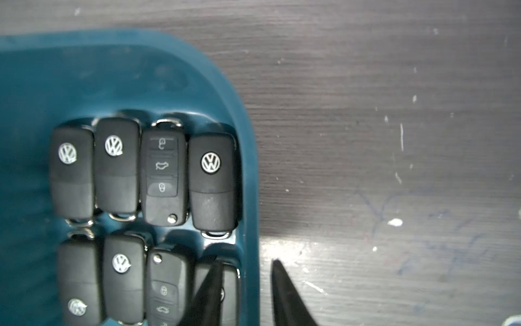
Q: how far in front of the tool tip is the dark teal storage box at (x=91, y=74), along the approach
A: Close to 3.8 cm.
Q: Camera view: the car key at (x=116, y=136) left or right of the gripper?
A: Should be left.
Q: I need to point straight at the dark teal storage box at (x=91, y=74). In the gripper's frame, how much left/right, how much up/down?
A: Go 8.2 cm to the left and 8.5 cm up.
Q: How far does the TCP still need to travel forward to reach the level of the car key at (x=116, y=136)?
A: 4.7 cm from the fingertips.
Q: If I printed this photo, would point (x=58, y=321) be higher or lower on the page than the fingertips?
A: In the photo, point (x=58, y=321) appears lower than the fingertips.
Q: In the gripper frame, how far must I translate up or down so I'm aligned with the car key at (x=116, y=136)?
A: You need 5.1 cm up.
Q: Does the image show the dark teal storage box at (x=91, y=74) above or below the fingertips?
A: In the image, the dark teal storage box at (x=91, y=74) is above the fingertips.
